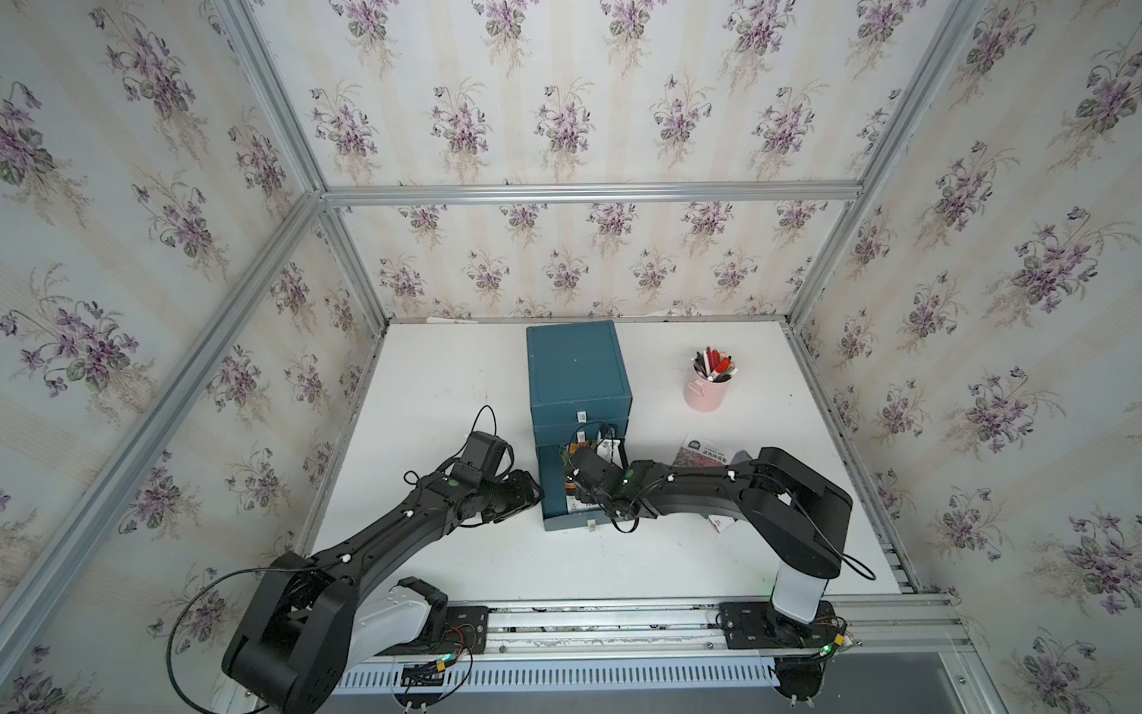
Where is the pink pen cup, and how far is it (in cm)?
(704, 395), 97.3 cm
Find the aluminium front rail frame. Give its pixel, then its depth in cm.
(599, 646), 73.6 cm
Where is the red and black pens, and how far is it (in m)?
(709, 363), 1.001 m
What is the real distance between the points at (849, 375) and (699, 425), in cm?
39.4
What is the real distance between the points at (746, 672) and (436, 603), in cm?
51.5
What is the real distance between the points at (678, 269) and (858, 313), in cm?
43.3
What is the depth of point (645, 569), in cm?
81.3
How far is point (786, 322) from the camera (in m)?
1.257
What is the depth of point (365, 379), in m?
1.151
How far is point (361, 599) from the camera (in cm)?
45.4
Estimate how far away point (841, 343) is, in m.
1.085
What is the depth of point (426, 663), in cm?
71.6
